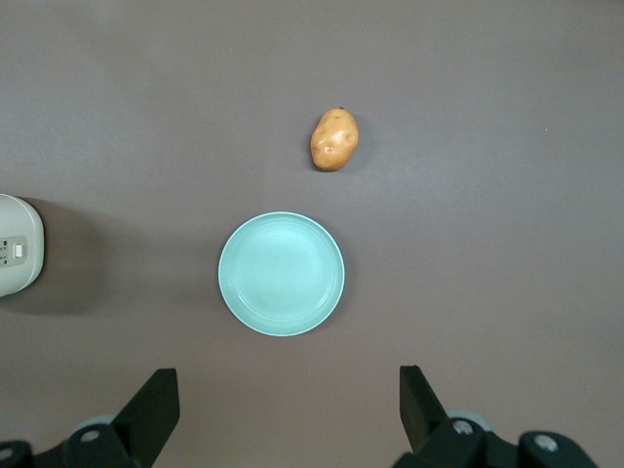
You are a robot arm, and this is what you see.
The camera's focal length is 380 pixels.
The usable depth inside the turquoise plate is 0.014 m.
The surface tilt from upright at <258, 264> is 88°.
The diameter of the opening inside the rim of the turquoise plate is 0.185 m.
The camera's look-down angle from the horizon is 85°.
